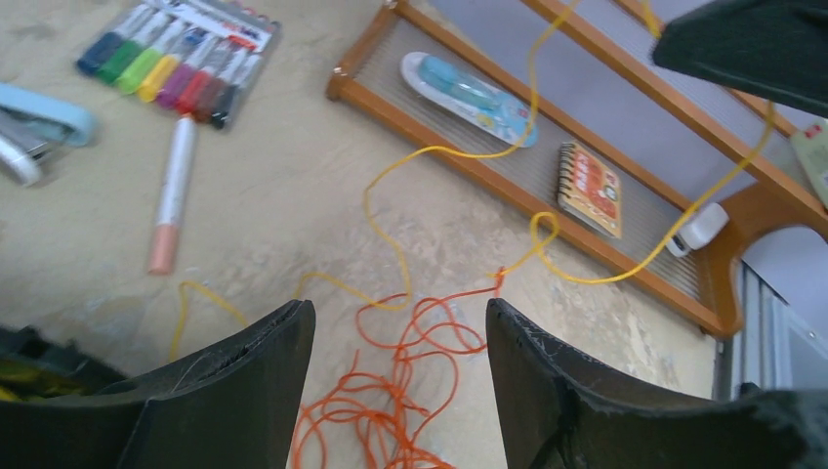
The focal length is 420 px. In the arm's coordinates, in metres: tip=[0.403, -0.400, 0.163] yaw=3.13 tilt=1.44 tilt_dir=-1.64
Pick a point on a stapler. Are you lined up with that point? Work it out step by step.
Stapler: at (44, 122)
Where the gripper would land if lowered vertically: (308, 398)
Error right in the picture ~ -0.184 m
Error up in the picture ~ 0.133 m
Picture right, in the arm's axes = (cos(yaw), sin(yaw)) = (cos(3.13), sin(3.13)) = (-1.000, 0.012)
Picture up, in the arm's axes = (-sin(yaw), cos(yaw)) = (-0.012, -1.000)
Move = error right * picture right + error up * picture up = -0.184 * (-1.000, 0.012) + 0.133 * (-0.012, -1.000) = (0.182, -0.135) m
Target = tip + move = (0.403, -0.400) + (0.182, -0.135) = (0.585, -0.535) m
Length of the move = sqrt(0.182**2 + (-0.135)**2) = 0.227 m
Lined up (within 0.02 m)? 0.227 >= 0.02, so no
